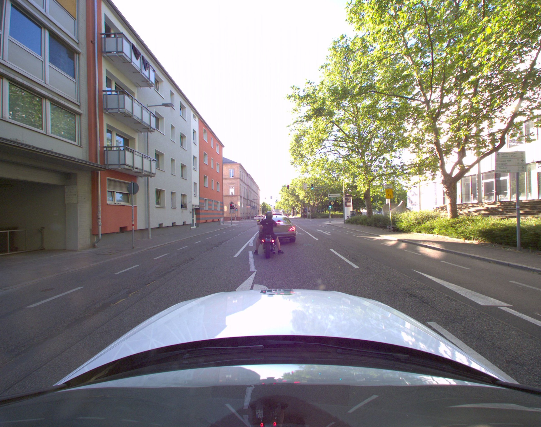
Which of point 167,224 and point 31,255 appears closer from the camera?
point 31,255

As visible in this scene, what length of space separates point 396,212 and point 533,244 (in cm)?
1042

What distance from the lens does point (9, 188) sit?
9.07m

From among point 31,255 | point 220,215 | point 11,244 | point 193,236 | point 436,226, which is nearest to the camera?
point 31,255

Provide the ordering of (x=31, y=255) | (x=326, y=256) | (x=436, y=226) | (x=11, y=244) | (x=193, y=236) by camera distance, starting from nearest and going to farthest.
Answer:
(x=326, y=256) < (x=31, y=255) < (x=11, y=244) < (x=436, y=226) < (x=193, y=236)

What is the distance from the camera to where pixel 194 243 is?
1122cm

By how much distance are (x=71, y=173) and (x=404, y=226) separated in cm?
1842

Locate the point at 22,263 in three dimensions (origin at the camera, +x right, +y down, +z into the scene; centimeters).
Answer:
(-834, 168, 671)

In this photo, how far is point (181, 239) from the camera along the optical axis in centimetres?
1315

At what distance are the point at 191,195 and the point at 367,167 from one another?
16651mm

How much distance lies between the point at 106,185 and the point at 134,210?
228cm

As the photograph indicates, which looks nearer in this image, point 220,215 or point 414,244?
point 414,244

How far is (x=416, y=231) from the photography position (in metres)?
12.8

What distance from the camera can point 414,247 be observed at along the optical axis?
8.91m

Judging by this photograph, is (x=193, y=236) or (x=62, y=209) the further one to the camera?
(x=193, y=236)

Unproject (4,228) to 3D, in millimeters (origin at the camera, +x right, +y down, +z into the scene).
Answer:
(-11338, 676, 8498)

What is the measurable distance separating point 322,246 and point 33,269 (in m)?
9.99

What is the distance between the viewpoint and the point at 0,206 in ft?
29.9

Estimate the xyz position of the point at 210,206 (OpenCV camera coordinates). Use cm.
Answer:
(-812, -73, 2577)

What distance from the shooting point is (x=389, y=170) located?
69.3 ft

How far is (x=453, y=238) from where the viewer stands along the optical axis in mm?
10080

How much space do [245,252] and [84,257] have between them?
6.17 metres

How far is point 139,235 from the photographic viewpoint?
1273 centimetres
